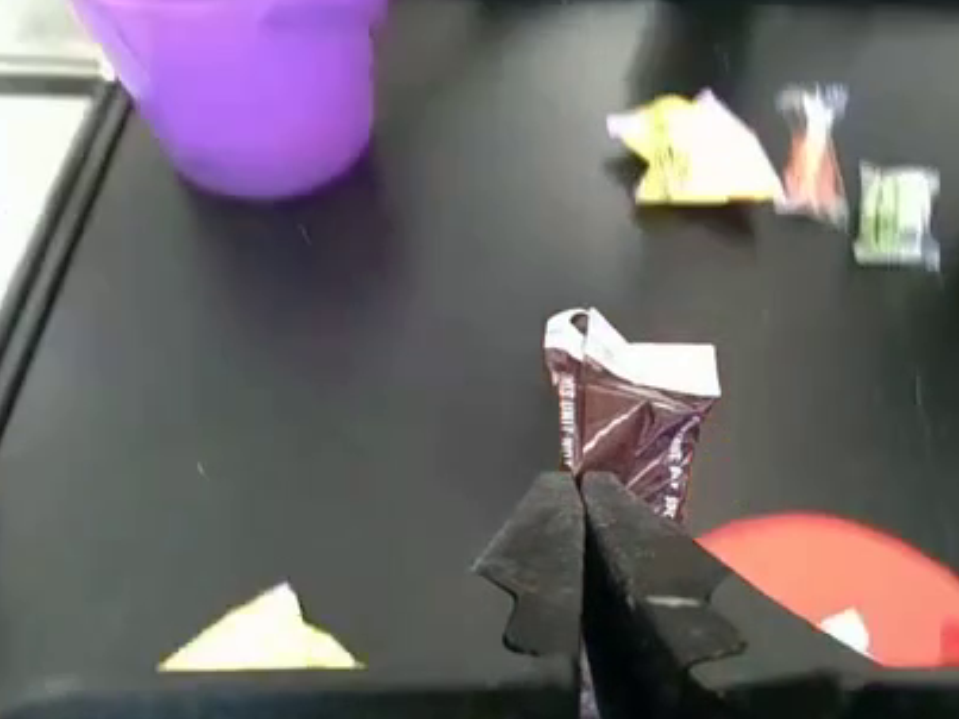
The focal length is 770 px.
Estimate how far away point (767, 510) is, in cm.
30.9
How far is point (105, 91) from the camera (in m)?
0.437
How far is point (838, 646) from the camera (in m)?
0.062
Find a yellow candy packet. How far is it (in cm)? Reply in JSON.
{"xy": [696, 144], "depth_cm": 37.8}
